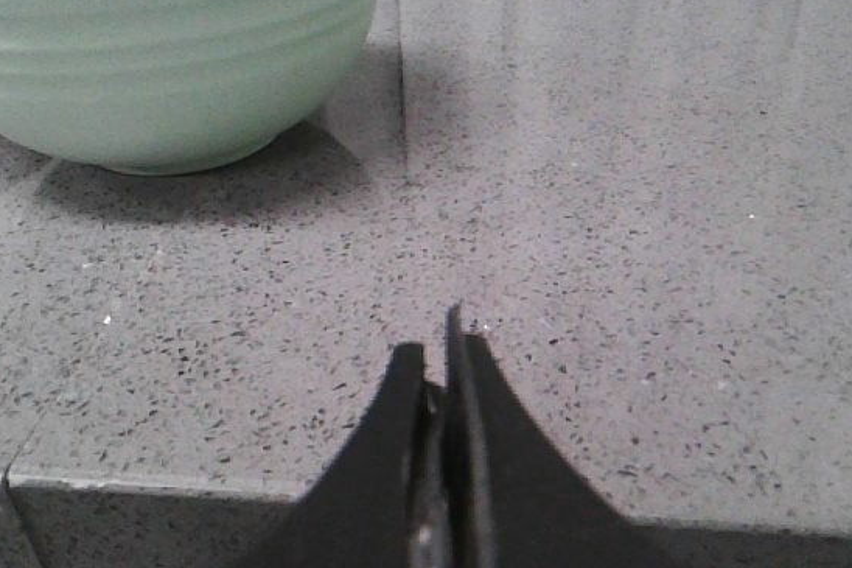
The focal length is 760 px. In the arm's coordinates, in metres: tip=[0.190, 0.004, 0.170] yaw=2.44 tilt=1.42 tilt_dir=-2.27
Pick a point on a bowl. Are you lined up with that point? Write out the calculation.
Bowl: pixel (153, 19)
Going straight down, the gripper lands: below the picture
Gap right in the picture ≈ -0.084 m
Gap up in the picture ≈ 0.137 m
Picture right, in the arm's axes = (cos(yaw), sin(yaw)) = (cos(2.44), sin(2.44)) = (-0.764, 0.645)
Picture up, in the arm's axes = (-sin(yaw), cos(yaw)) = (-0.645, -0.764)
Move = gap right × picture right + gap up × picture up = -0.084 × (-0.764, 0.645) + 0.137 × (-0.645, -0.764) = (-0.024, -0.159) m
New position = tip + move = (0.190, 0.004) + (-0.024, -0.159) = (0.166, -0.155) m
Distance to move = √((-0.024)² + (-0.159)²) = 0.161 m
Lined up (within 0.02 m)? 0.161 ≥ 0.02, so no
